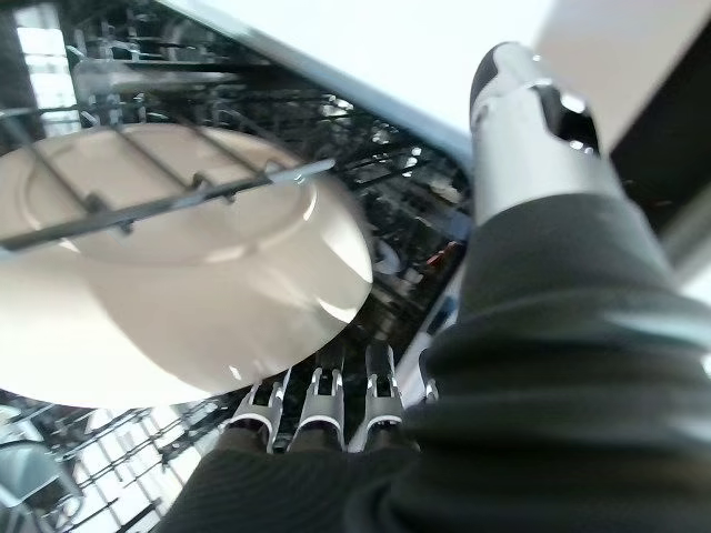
Question: Where along the depth axis is pixel column 278, row 48, counting from the camera? Round it. Answer in a sentence.
Answer: I'd say 14 centimeters.

Question: Given pixel column 628, row 330 and pixel column 360, row 71, return the one farther from the camera. Answer in a sentence.
Answer: Pixel column 360, row 71 sits farther back.

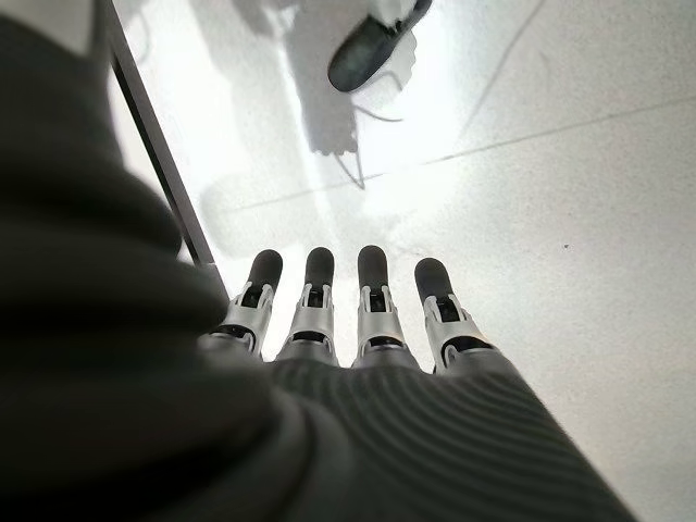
Question: Where along the depth axis is the pale floor seen at column 567, row 164, counting from the camera? Round it. Answer in a sentence.
Answer: I'd say 48 centimeters.

